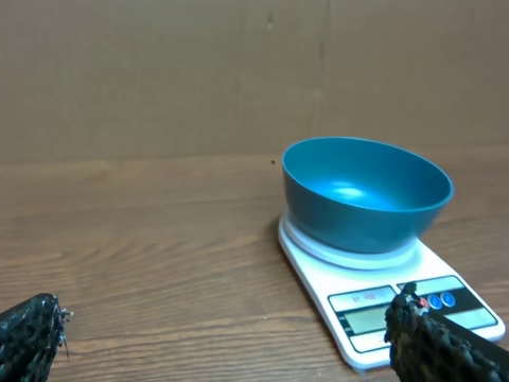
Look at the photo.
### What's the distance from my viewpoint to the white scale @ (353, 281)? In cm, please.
32 cm

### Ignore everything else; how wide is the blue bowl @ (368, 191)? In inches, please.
5 in

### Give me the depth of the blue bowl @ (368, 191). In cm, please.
43 cm

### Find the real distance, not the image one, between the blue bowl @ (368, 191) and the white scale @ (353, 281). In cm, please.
15 cm

